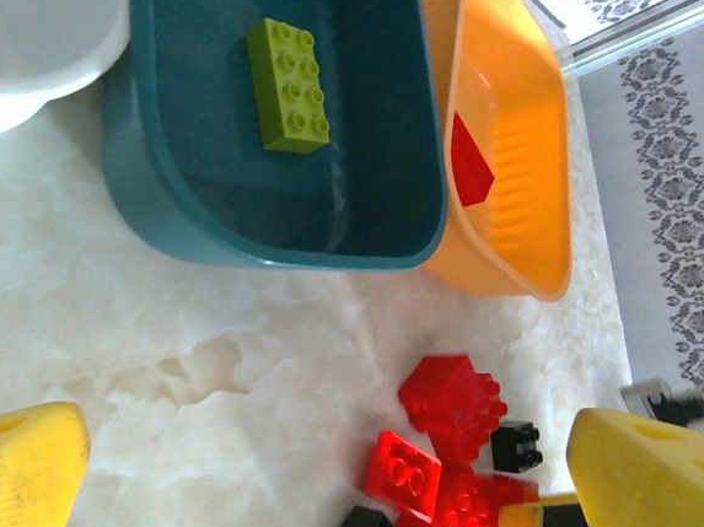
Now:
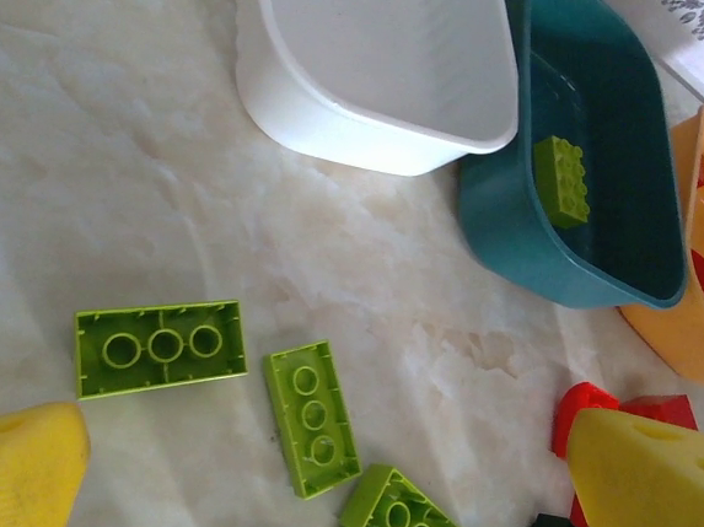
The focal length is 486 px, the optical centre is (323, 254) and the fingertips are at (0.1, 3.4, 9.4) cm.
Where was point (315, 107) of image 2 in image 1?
out of view
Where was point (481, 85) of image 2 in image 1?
out of view
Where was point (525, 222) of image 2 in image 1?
[170, 199]
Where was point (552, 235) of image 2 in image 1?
[204, 220]
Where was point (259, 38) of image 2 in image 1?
out of view
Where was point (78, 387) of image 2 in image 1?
out of view
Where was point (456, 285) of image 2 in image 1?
[126, 296]
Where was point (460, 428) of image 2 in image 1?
[158, 511]
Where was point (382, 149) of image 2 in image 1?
out of view
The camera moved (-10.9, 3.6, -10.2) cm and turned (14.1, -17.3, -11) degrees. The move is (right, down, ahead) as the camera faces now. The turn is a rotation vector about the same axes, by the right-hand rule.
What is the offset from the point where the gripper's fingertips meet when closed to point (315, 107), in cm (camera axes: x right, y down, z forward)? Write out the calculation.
Same point in image 1: out of view, so can't triangulate
Estimated depth ≈ 21.6 cm
Right of the camera = (x - centre x) × depth / focal length = (315 - 323) × 21.6 / 486 = -0.4 cm
Down from the camera = (y - centre y) × depth / focal length = (107 - 254) × 21.6 / 486 = -6.5 cm
From the fingertips = (right, down, depth) - fingertips = (-0.4, -6.5, 21.6) - (0.1, 3.4, 9.4) = (-0.5, -9.9, 12.2) cm
Is that point where the fingertips would close? no
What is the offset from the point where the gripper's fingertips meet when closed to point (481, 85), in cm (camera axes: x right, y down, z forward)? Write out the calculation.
Same point in image 1: out of view, so can't triangulate
Estimated depth ≈ 29.6 cm
Right of the camera = (x - centre x) × depth / focal length = (481 - 323) × 29.6 / 486 = 9.6 cm
Down from the camera = (y - centre y) × depth / focal length = (85 - 254) × 29.6 / 486 = -10.3 cm
From the fingertips = (right, down, depth) - fingertips = (9.6, -10.3, 29.6) - (0.1, 3.4, 9.4) = (9.5, -13.7, 20.2) cm
Is that point where the fingertips would close? no
